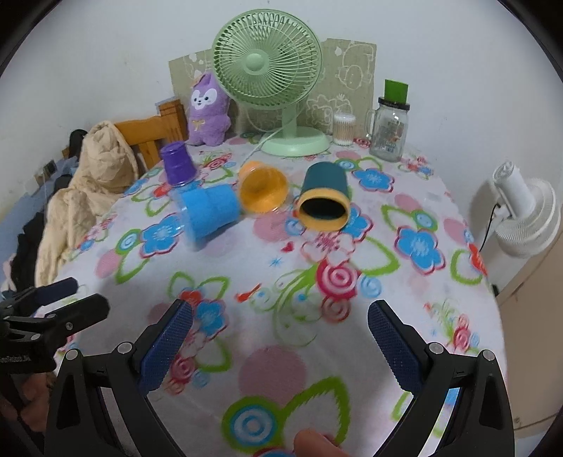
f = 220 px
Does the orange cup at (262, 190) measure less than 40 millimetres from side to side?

No.

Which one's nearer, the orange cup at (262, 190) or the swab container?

The orange cup.

